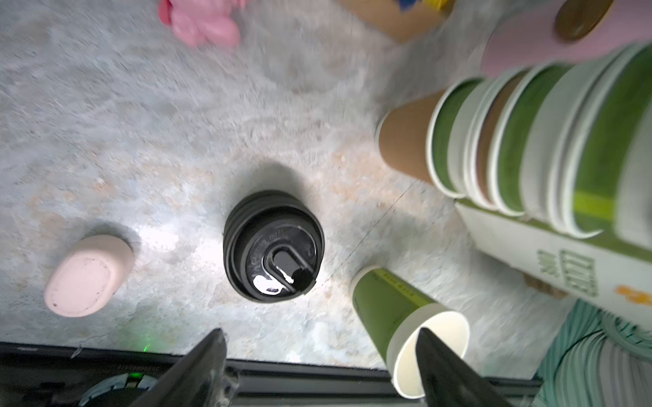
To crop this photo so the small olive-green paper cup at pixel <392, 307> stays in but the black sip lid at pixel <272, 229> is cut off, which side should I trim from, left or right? Left
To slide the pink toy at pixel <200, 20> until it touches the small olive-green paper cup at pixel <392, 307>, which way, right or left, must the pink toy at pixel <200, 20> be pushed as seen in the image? Right
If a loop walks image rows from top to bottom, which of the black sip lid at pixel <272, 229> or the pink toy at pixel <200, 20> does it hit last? The black sip lid
